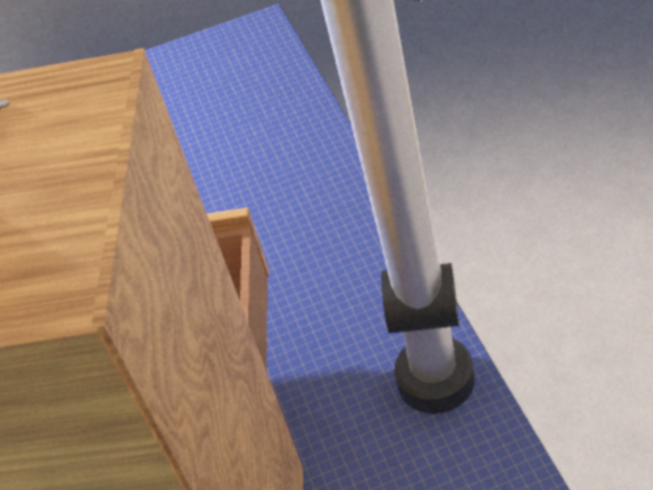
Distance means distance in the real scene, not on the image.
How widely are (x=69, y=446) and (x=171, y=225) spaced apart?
0.548 ft

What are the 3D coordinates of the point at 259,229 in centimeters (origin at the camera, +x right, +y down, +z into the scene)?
(-8.5, -2.0, 135.2)

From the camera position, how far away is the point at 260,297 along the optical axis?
3.536ft

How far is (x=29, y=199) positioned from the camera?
0.632 metres

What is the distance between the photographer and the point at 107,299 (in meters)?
0.564

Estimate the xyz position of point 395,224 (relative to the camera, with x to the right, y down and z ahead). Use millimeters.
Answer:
(58, -18, 903)

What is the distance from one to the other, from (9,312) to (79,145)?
131mm

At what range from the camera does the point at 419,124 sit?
285.7 centimetres

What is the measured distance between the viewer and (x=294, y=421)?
3.748 ft

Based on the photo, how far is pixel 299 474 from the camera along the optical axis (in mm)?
1076

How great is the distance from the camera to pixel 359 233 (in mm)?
1314

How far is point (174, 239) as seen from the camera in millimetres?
720

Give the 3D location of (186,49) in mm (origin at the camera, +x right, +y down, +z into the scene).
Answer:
(-218, -304, 1653)

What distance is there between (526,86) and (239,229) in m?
1.955

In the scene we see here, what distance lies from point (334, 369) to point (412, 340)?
15.1 cm

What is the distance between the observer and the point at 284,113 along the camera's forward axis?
150.2 cm
